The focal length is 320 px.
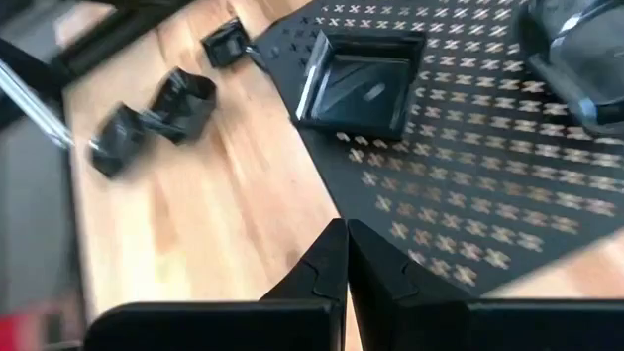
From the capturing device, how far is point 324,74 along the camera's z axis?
19.5 centimetres

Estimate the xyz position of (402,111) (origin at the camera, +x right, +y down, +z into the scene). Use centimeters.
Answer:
(4.7, -3.3, 16.8)

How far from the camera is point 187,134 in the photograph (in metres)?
0.399

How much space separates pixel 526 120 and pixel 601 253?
165mm

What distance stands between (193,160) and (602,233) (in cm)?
39.0

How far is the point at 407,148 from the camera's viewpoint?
0.177 meters

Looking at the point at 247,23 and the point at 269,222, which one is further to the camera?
the point at 247,23

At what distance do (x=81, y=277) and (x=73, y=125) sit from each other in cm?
25.6

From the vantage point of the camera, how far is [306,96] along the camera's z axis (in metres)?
0.189

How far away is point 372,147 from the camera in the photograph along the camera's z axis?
0.183 meters

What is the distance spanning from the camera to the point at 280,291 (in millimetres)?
61

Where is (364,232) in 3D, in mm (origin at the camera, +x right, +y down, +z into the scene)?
(15, 16, 92)

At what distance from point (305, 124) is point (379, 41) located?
0.209 ft

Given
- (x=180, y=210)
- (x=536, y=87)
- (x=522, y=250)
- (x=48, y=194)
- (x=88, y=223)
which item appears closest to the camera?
(x=522, y=250)

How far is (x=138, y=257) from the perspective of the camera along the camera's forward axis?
386mm

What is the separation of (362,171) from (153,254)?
0.309 metres

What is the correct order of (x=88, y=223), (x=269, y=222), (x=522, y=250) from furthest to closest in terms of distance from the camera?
(x=88, y=223) → (x=269, y=222) → (x=522, y=250)

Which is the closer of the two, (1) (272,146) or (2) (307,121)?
(2) (307,121)

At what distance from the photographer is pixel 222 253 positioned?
0.352 meters

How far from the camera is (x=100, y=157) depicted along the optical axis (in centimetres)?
43.7

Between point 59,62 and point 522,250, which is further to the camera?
point 59,62

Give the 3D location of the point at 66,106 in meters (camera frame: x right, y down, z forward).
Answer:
(-0.412, -0.116, 0.544)

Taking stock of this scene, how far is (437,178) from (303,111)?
0.270 ft
